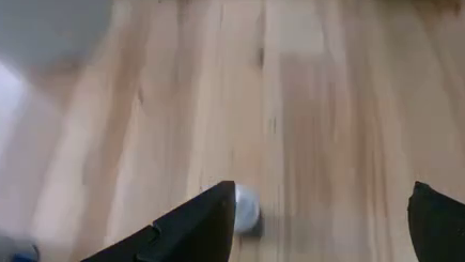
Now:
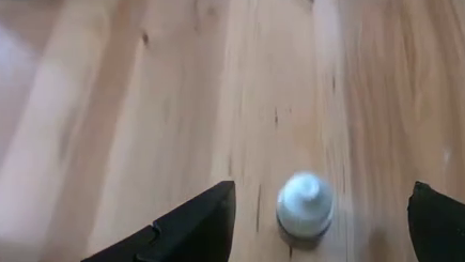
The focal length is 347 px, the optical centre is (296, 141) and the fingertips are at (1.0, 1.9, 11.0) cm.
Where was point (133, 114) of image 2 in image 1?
[132, 153]
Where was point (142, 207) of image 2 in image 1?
[140, 219]
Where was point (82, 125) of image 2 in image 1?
[97, 161]
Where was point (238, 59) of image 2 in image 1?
[207, 109]
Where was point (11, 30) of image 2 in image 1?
[44, 92]
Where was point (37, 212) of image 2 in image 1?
[68, 224]
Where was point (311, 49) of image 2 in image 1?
[260, 99]
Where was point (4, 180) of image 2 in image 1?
[44, 201]
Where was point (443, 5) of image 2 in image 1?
[359, 59]
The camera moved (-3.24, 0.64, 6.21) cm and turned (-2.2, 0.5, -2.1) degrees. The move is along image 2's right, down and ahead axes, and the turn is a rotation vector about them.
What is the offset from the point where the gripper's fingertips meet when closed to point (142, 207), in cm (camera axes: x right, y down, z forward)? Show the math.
Same point in image 1: (140, 219)
Lens distortion: small
Corrected for the turn = (140, 219) rotated by (2.2, -0.5, 2.1) degrees = (135, 200)
Disparity in x = 135 − 142 = -7 px, too small to triangulate
Depth ≈ 13.4 cm
Right of the camera = (x − centre x) × depth ÷ focal length = (142 − 296) × 13.4 ÷ 347 = -5.9 cm
Down from the camera = (y − centre y) × depth ÷ focal length = (207 − 141) × 13.4 ÷ 347 = 2.5 cm
From the fingertips = (right, down, depth) − fingertips = (-5.9, 2.5, 13.4) − (1.0, 1.9, 11.0) = (-6.9, 0.6, 2.4) cm
Between the fingers? no
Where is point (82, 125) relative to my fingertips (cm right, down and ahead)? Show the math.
Same point in image 1: (97, 161)
Lens distortion: small
Corrected for the turn = (97, 161) rotated by (2.2, -0.5, 2.1) degrees = (93, 140)
Disparity in y = 140 − 125 = 15 px
Pixels from centre = 140 − 141 = -1 px
Depth = (focal length × move down − pixels from centre × move ahead) ÷ disparity = (347 × 0.64 − (-1) × 6.21) ÷ 15 = (222.08 − (-6.21)) ÷ 15 = 228.29 ÷ 15 = 15.2 cm
Right of the camera = (x − centre x) × depth ÷ focal length = (82 − 296) × 15.2 ÷ 347 = -9.4 cm
Down from the camera = (y − centre y) × depth ÷ focal length = (125 − 141) × 15.2 ÷ 347 = -0.7 cm
From the fingertips = (right, down, depth) − fingertips = (-9.4, -0.7, 15.2) − (1.0, 1.9, 11.0) = (-10.4, -2.6, 4.2) cm
Between the fingers? no
